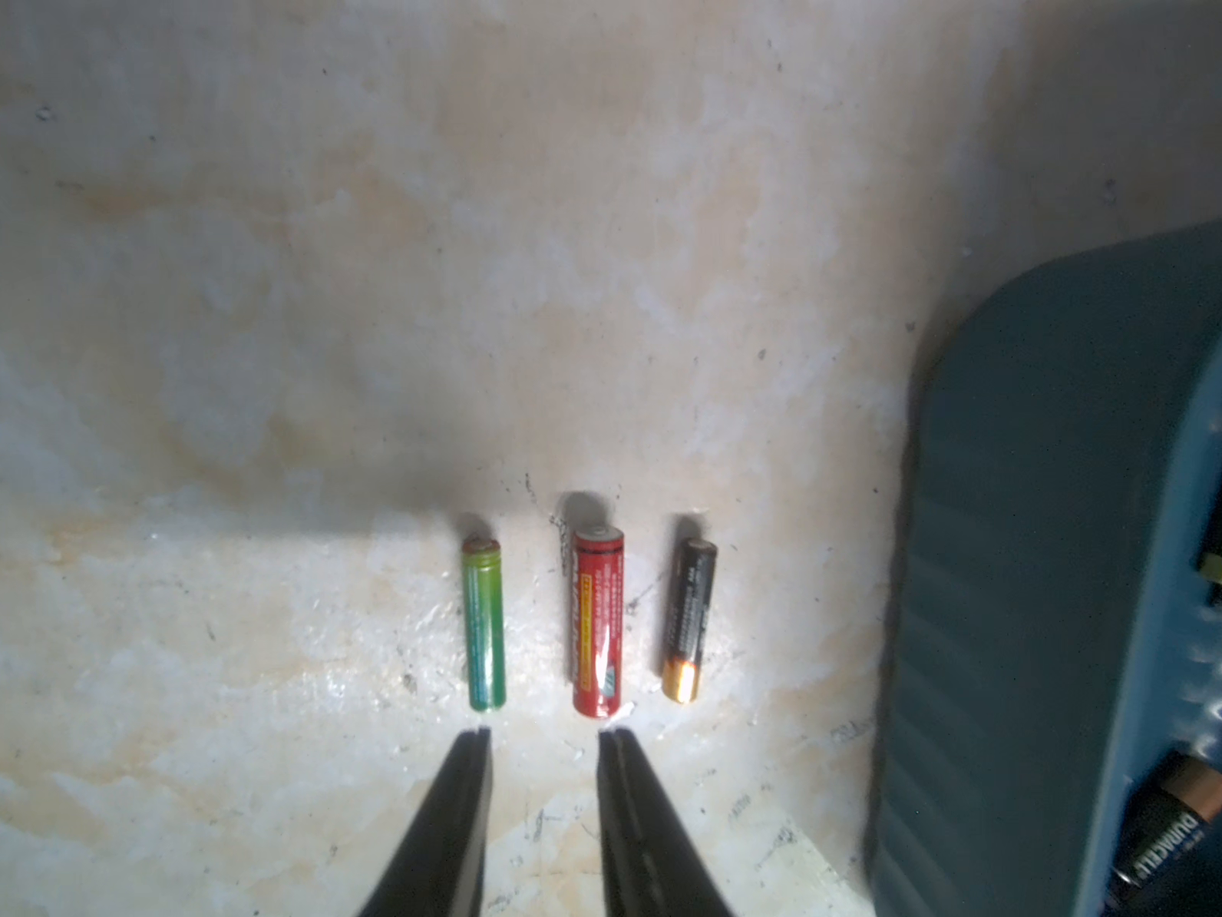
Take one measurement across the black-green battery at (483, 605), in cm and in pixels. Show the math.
Actual size ≈ 4.4 cm
Endpoints: (480, 537), (488, 710)
Size in the image = √((488 - 480)² + (710 - 537)²) = 173 px
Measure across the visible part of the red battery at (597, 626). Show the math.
Actual size ≈ 4.9 cm
Endpoints: (597, 526), (597, 717)
Size in the image = 717 - 526 = 191 px
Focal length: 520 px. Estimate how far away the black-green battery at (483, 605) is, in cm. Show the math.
Distance = focal length · actual size / size in the image = 520 · 4.4 / 173 = 13.2 cm
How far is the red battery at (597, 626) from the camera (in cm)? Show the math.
Distance = focal length · actual size / size in the image = 520 · 4.9 / 191 = 13.3 cm
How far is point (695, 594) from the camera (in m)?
0.139
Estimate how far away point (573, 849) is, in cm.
16.0
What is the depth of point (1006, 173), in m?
0.138
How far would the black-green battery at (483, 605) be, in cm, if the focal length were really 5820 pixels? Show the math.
Distance = focal length · actual size / size in the image = 5820 · 4.4 / 173 = 148.0 cm
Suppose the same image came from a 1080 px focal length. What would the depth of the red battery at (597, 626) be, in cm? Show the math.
Distance = focal length · actual size / size in the image = 1080 · 4.9 / 191 = 27.7 cm
